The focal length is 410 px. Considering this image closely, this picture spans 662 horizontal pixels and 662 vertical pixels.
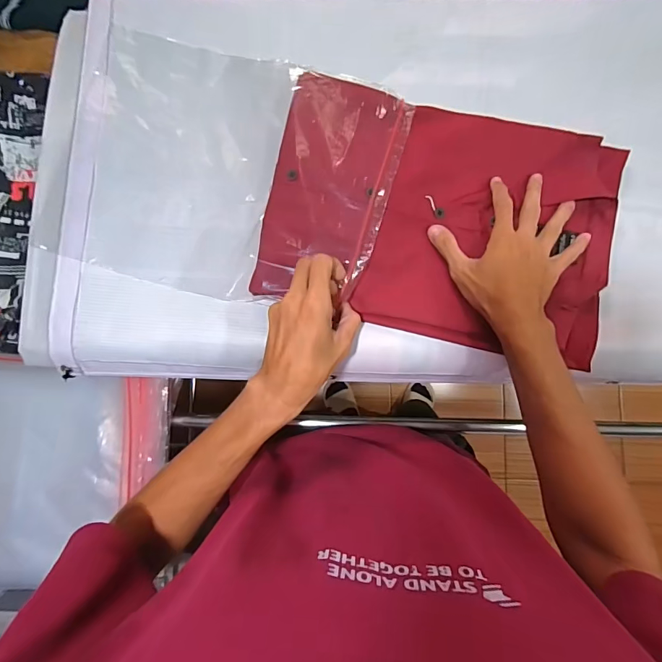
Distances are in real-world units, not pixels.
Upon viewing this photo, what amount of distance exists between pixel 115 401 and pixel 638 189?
69.6 cm

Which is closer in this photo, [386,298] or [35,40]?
[386,298]

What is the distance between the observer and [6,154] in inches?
20.86

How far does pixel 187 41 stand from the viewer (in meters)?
0.501

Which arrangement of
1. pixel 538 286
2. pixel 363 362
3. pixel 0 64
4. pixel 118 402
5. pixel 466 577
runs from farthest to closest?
pixel 0 64 > pixel 118 402 > pixel 363 362 > pixel 538 286 > pixel 466 577

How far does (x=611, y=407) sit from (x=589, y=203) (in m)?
1.199

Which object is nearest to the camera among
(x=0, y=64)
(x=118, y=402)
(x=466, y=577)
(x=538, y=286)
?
(x=466, y=577)

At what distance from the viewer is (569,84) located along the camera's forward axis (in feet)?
1.553

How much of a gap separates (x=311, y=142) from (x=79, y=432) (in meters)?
0.480

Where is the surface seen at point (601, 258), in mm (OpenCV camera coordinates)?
(298, -80, 450)

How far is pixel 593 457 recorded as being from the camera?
372 mm

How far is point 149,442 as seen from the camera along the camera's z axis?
54.7 cm

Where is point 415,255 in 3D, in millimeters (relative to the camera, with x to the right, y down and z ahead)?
(96, -85, 460)

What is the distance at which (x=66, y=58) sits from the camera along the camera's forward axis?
49.9 cm

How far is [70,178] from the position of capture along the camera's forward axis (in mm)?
484

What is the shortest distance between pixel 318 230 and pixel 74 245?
289 mm

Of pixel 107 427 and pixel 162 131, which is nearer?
pixel 162 131

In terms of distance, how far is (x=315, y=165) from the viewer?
1.461 ft

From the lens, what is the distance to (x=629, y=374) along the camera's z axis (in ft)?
1.480

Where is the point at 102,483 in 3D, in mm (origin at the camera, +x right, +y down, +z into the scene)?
(-303, 202, 542)

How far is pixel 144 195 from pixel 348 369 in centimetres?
32.0

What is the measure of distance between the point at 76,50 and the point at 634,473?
2044mm

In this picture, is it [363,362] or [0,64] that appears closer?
[363,362]
